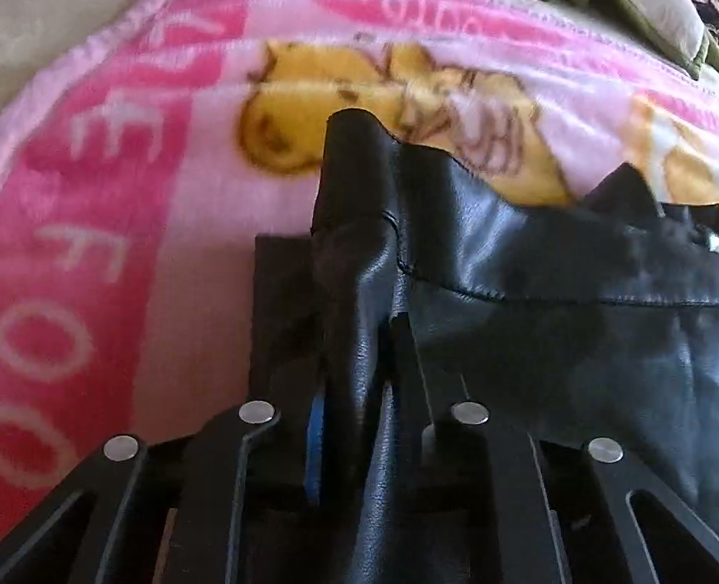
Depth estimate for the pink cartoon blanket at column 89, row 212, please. About 0.163 m
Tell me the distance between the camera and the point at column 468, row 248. About 0.149 m
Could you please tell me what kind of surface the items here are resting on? They are resting on a soft pink blanket with lettering and yellow cartoon characters.
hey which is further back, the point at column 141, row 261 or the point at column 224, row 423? The point at column 141, row 261
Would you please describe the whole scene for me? A shiny black leather-like item with stitched seams lies on a pink printed blanket, with the two black jaws of a gripper reaching in from the bottom on either side of a fold in it. The blanket shows pale letters and yellow cartoon characters, and part of a pale cushion-like item with green edging is visible at the top right.
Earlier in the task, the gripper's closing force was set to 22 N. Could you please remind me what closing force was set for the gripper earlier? It was 22 N.
